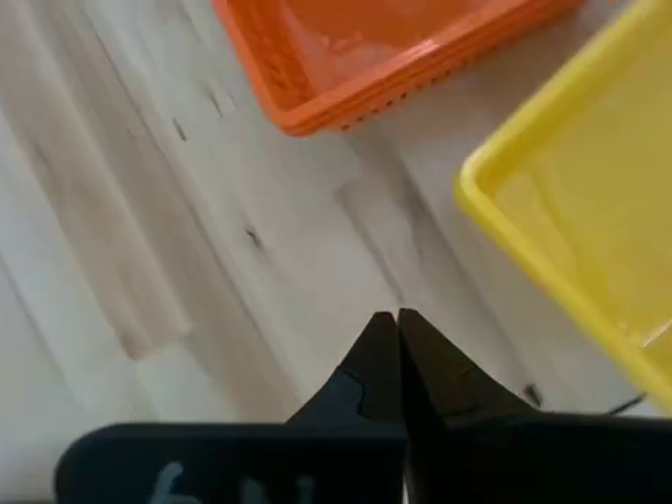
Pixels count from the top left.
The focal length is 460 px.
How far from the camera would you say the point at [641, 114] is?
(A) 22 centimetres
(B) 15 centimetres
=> A
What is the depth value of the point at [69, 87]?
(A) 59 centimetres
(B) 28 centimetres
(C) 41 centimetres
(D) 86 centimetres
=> B
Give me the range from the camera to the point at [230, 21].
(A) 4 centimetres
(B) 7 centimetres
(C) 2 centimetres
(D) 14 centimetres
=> D
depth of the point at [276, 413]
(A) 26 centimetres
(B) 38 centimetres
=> A
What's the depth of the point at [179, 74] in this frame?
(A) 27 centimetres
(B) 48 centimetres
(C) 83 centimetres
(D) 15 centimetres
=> A
